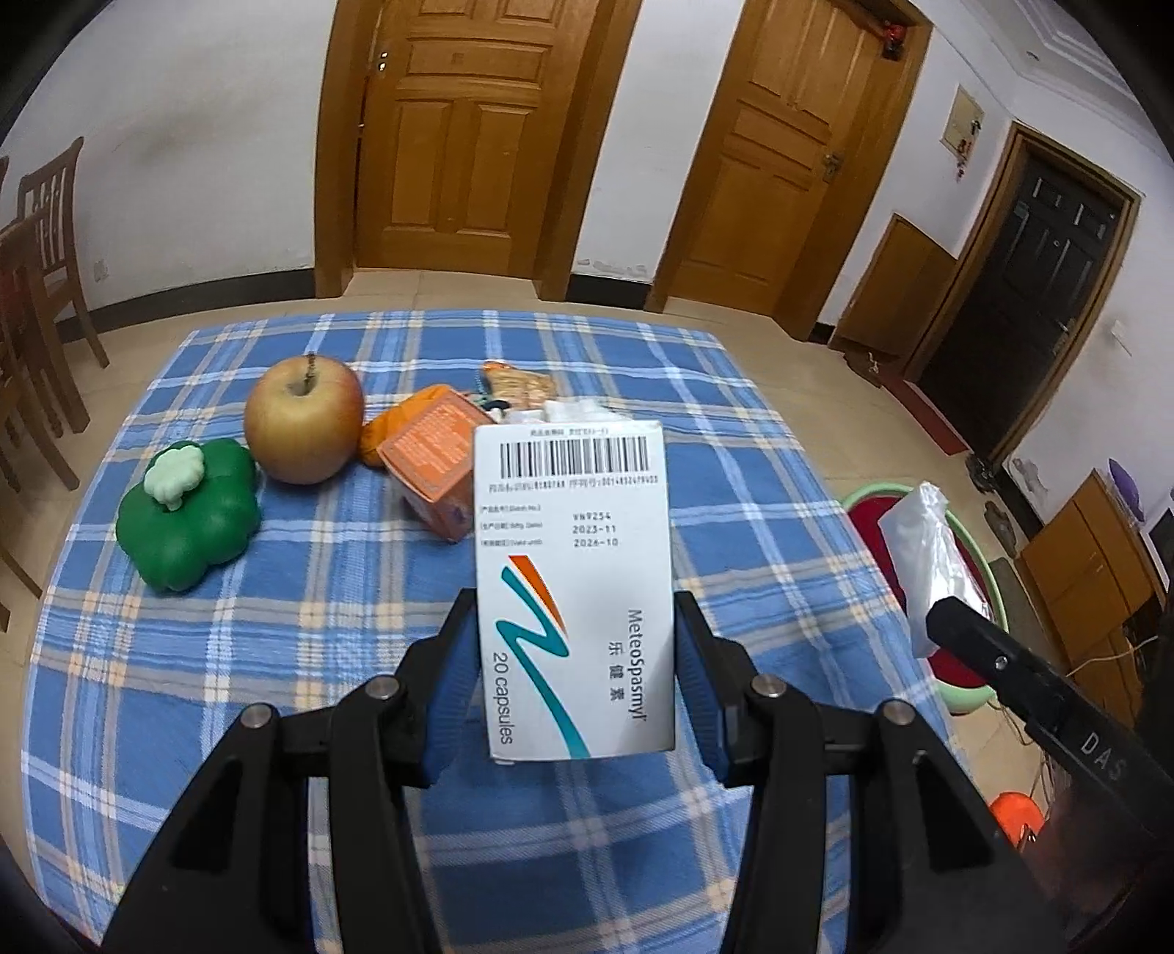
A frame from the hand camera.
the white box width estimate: 1.9 inches
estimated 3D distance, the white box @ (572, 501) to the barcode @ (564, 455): 0.5 inches
